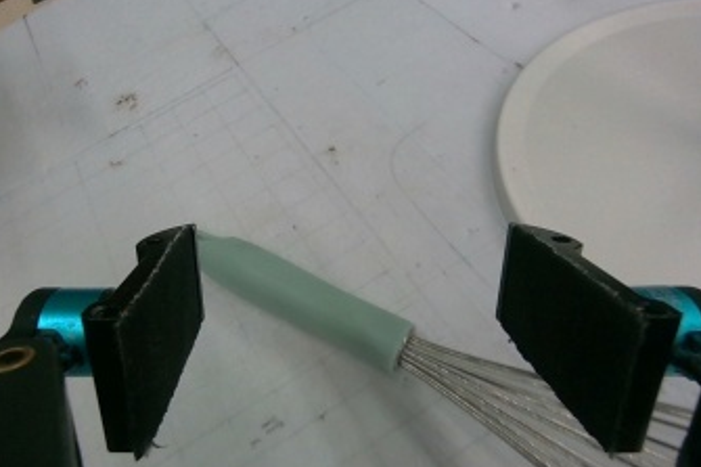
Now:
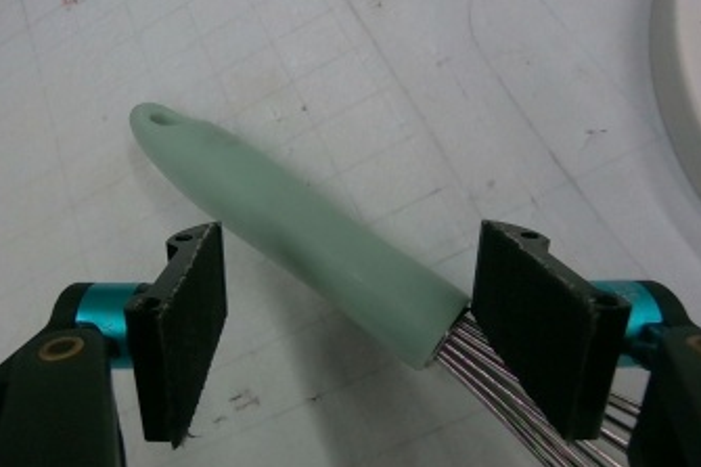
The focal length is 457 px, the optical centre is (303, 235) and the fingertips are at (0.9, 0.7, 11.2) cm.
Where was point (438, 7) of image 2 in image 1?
[372, 163]
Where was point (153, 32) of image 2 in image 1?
[182, 182]
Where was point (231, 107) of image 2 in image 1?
[244, 229]
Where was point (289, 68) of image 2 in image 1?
[281, 202]
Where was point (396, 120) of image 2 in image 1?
[355, 231]
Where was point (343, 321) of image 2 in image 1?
[336, 360]
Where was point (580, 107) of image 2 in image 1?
[462, 217]
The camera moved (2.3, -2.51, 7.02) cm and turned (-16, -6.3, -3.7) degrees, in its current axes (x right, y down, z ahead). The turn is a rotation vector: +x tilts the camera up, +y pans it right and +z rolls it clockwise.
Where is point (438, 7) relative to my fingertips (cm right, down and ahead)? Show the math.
Match in image 1: (372, 163)
Lens distortion: small, but the shift is too small to rely on once the turn is undone
Depth ≈ 15.0 cm
Right of the camera = (x − centre x) × depth / focal length = (438 − 303) × 15.0 / 457 = 4.4 cm
Down from the camera = (y − centre y) × depth / focal length = (7 − 235) × 15.0 / 457 = -7.5 cm
From the fingertips = (right, down, depth) − fingertips = (4.4, -7.5, 15.0) − (0.9, 0.7, 11.2) = (3.5, -8.2, 3.8) cm
Is that point where the fingertips would close? no
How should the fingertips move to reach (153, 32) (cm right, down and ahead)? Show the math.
Match in image 1: (182, 182)
Lens distortion: small
Without the rotation = (182, 182) rotated by (16, 6.3, 3.7) degrees = (236, 41)
Shift in x = 236 − 153 = 83 px
Pixels from centre = 236 − 303 = -67 px
Depth = (focal length × move right − pixels from centre × move ahead) / shift = (457 × 2.3 − (-67) × 7.02) / 83 = (1051.1 − (-470.34)) / 83 = 1521.44 / 83 = 18.3 cm
Right of the camera = (x − centre x) × depth / focal length = (153 − 303) × 18.3 / 457 = -6.0 cm
Down from the camera = (y − centre y) × depth / focal length = (32 − 235) × 18.3 / 457 = -8.1 cm
From the fingertips = (right, down, depth) − fingertips = (-6.0, -8.1, 18.3) − (0.9, 0.7, 11.2) = (-6.9, -8.8, 7.1) cm
Is that point where the fingertips would close? no
